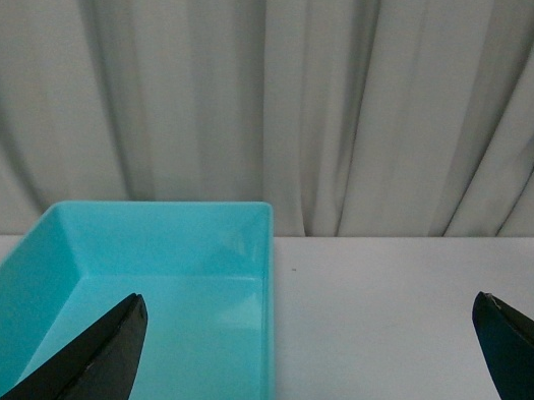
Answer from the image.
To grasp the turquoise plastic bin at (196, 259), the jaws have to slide left.
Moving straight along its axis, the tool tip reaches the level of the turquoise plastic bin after 30.9 centimetres.
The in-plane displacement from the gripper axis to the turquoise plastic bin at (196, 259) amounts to 9.1 centimetres left and 21.8 centimetres down.
